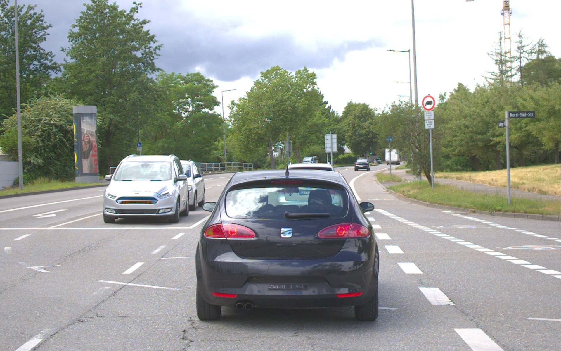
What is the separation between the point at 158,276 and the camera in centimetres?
1380

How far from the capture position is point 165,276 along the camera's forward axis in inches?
544

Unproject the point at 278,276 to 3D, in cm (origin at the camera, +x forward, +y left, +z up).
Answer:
(846, 0, -88)

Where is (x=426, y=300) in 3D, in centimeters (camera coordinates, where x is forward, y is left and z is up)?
(1140, -168, -145)

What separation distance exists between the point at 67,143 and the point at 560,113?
3136 cm

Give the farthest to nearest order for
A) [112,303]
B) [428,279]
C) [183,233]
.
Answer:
1. [183,233]
2. [428,279]
3. [112,303]

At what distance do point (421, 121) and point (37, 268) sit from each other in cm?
2612

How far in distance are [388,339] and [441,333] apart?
61 cm

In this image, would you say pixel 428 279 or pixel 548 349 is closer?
pixel 548 349

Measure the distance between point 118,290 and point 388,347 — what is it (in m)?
4.70

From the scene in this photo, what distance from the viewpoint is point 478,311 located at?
10.5m

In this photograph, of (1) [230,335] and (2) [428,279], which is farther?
(2) [428,279]

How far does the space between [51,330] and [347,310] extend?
116 inches

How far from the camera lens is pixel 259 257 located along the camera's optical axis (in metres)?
8.57

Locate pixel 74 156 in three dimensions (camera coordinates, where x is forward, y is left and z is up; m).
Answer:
(67.03, 13.68, 1.04)

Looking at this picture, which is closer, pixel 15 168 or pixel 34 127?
pixel 15 168

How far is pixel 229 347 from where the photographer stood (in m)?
8.56

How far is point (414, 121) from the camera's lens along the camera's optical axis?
39009 mm

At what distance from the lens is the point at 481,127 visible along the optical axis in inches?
2600

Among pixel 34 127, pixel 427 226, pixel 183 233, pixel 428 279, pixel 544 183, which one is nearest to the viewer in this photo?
pixel 428 279

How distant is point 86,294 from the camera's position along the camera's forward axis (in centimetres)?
1184

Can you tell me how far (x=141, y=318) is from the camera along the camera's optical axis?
10.1 metres

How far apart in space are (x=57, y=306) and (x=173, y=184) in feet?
46.0
